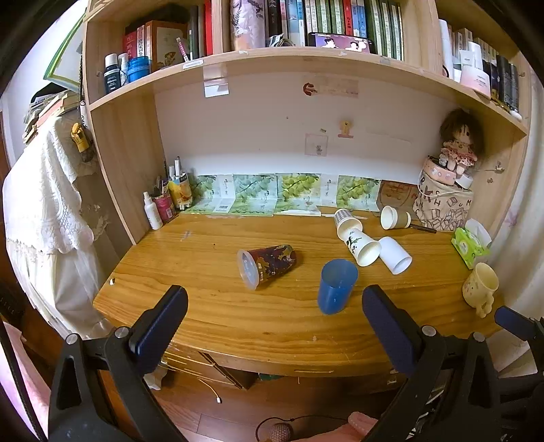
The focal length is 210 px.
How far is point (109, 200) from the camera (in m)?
0.496
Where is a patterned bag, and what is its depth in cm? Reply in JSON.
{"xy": [447, 190], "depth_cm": 47.4}
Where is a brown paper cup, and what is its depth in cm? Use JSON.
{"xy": [394, 217], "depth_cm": 54.3}
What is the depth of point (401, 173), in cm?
61.5
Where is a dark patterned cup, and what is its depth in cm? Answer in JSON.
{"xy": [267, 265], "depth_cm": 41.3}
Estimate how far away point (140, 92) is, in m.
0.381
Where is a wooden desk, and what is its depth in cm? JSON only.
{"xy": [210, 306], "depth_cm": 40.5}
